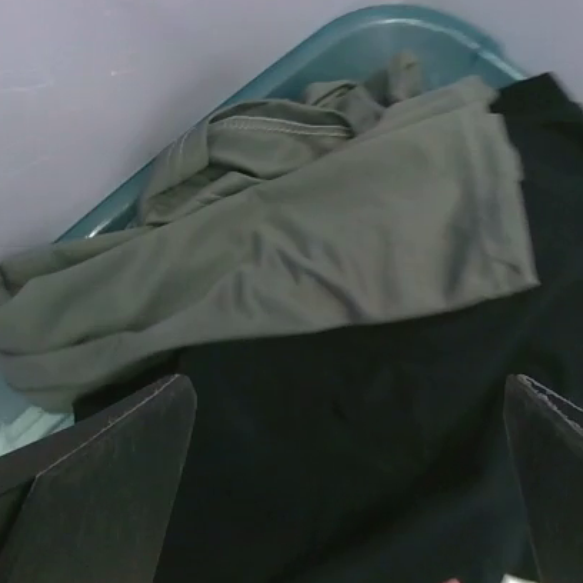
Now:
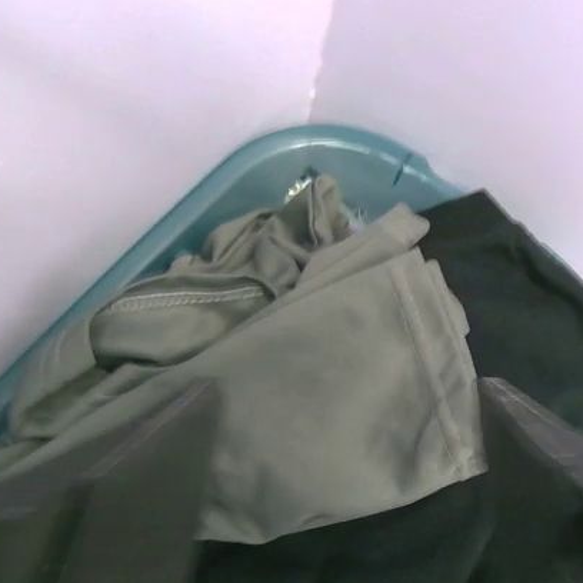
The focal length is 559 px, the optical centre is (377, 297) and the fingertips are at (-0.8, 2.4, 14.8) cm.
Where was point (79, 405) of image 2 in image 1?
[192, 201]
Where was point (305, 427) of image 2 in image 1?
[374, 237]
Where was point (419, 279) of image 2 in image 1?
[482, 126]
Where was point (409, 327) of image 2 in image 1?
[469, 166]
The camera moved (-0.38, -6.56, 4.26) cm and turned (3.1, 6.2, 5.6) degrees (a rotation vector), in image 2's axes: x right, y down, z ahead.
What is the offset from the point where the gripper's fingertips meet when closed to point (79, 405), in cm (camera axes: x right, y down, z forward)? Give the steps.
Same point in image 1: (192, 201)
Lens distortion: small
Corrected for the turn = (192, 201) rotated by (-3.1, -6.2, -5.6) degrees = (116, 250)
Disparity in y = 250 - 405 = -155 px
Pixels from centre = 250 - 297 = -47 px
Depth = (focal length * move down - pixels from centre * move ahead) / disparity = (559 * (-6.56) - (-47) * 4.26) / (-155) = (-3667.04 - (-200.22)) / (-155) = -3466.82 / (-155) = 22.4 cm
Right of the camera ~ -12.1 cm
Down from the camera ~ 4.4 cm
From the fingertips = (right, down, depth) - fingertips = (-12.1, 4.4, 22.4) - (-0.8, 2.4, 14.8) = (-11.3, 2.0, 7.6) cm
Would the fingertips close on that exact spot? no
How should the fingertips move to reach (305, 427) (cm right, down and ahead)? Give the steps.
Same point in image 1: (374, 237)
Lens distortion: small
Corrected for the turn = (374, 237) rotated by (-3.1, -6.2, -5.6) degrees = (309, 271)
Disparity in y = 271 - 427 = -156 px
Pixels from centre = 271 - 297 = -26 px
Depth = (focal length * move down - pixels from centre * move ahead) / disparity = (559 * (-6.56) - (-26) * 4.26) / (-156) = (-3667.04 - (-110.76)) / (-156) = -3556.28 / (-156) = 22.8 cm
Right of the camera = (x - centre x) * depth / focal length = (305 - 377) * 22.8 / 559 = -2.9 cm
Down from the camera = (y - centre y) * depth / focal length = (427 - 297) * 22.8 / 559 = 5.3 cm
From the fingertips = (right, down, depth) - fingertips = (-2.9, 5.3, 22.8) - (-0.8, 2.4, 14.8) = (-2.1, 2.9, 8.0) cm
Would the fingertips close on that exact spot? no
